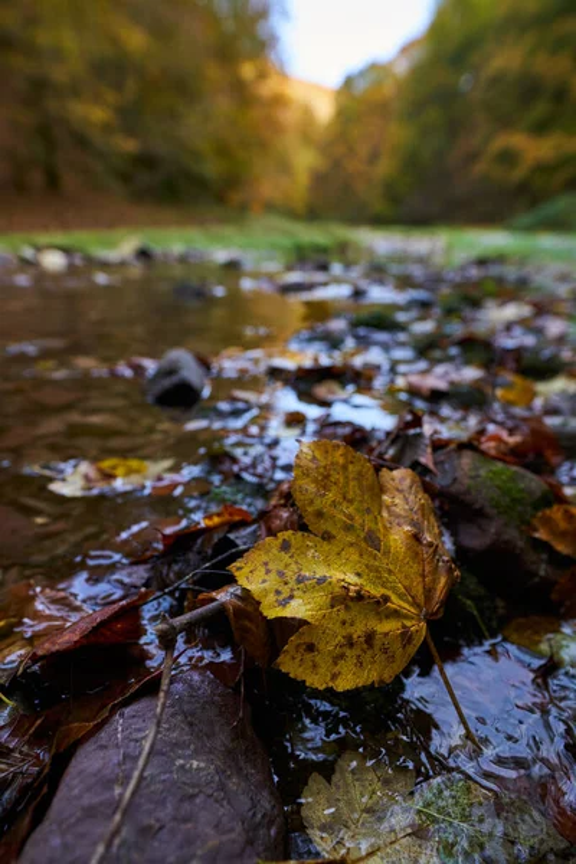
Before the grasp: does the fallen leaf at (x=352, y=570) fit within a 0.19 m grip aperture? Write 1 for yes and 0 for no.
1
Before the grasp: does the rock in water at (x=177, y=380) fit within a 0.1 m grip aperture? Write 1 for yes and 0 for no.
1
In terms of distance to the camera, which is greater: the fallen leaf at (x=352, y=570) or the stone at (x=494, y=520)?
The stone
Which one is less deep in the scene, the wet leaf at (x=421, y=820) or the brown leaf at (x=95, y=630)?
The wet leaf
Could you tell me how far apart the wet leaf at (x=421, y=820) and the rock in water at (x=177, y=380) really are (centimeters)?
About 52 cm
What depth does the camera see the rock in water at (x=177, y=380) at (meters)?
About 0.70 m
